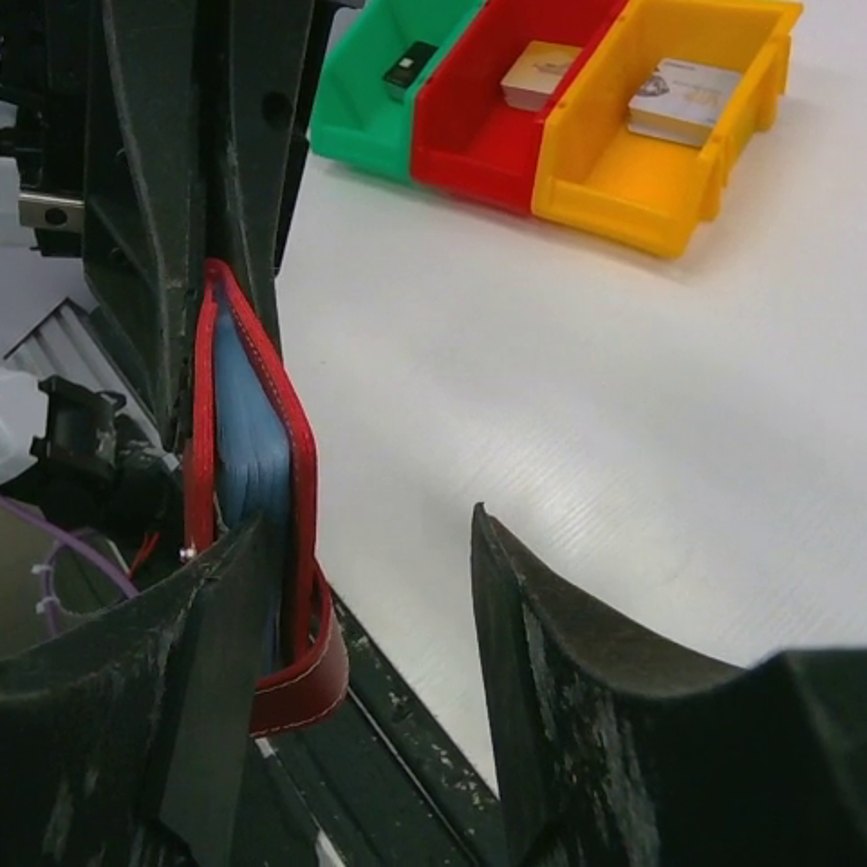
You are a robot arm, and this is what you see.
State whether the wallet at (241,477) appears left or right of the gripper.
left
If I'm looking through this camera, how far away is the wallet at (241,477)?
5.3 inches
